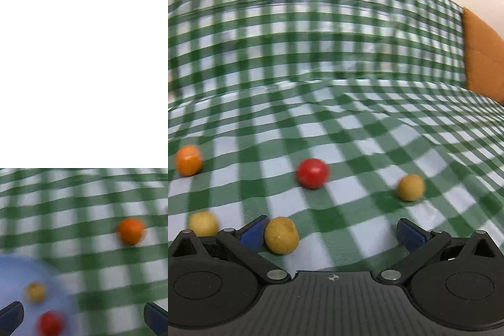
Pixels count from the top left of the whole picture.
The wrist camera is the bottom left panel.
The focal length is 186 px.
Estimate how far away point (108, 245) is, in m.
0.264
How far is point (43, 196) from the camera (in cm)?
31.9
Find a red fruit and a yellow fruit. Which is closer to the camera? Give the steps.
Red fruit: pixel (51, 323), depth ≈ 19.2 cm
Yellow fruit: pixel (36, 292), depth ≈ 21.6 cm
Compare the depths: 19.2 < 21.6
Answer: red fruit
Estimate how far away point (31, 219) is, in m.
0.298
